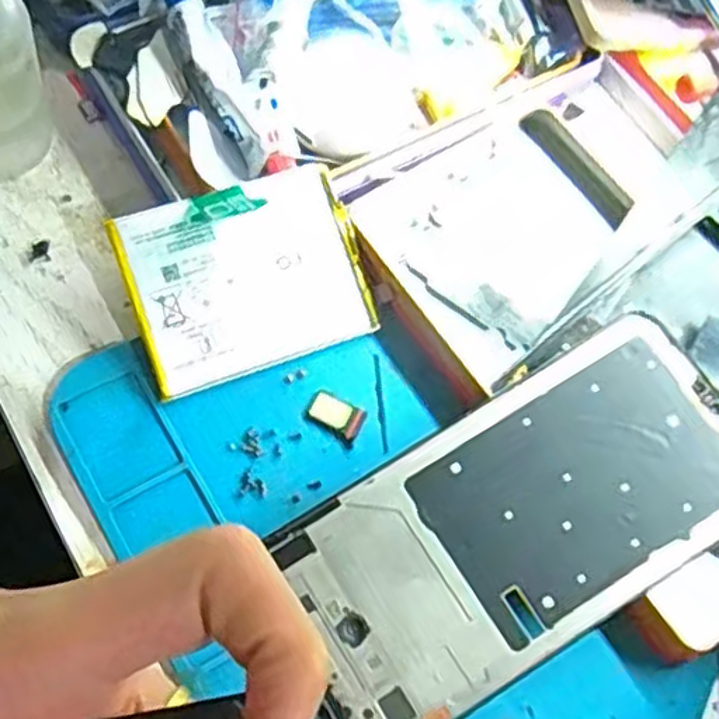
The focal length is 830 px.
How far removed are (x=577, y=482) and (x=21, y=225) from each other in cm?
20.5

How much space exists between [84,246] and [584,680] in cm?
21.3

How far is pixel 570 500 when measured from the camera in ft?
0.865

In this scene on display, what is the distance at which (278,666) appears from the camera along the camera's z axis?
0.152 meters

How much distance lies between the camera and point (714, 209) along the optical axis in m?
0.303

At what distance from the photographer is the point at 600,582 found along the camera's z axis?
25.7 centimetres

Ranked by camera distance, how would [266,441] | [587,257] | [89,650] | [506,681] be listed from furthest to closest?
[587,257] → [266,441] → [506,681] → [89,650]

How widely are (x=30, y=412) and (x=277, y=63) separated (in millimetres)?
150

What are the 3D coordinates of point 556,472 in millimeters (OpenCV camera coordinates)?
(59, 34, 266)

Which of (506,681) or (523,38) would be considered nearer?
(506,681)

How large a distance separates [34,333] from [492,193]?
0.580 feet

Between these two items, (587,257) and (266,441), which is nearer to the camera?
(266,441)

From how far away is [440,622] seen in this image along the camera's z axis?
9.83 inches

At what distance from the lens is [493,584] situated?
10.01 inches

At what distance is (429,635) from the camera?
0.248 meters

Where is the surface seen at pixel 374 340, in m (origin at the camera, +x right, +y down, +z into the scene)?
(0.004, -0.007, 0.291)

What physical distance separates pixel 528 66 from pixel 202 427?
0.197 m

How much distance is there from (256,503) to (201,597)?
0.102 metres

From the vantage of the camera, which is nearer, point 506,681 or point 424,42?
point 506,681

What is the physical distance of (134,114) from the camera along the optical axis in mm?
292

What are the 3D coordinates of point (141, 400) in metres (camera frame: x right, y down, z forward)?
(-0.071, 0.014, 0.265)

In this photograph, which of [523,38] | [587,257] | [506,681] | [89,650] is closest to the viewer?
[89,650]

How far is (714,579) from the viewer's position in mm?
278
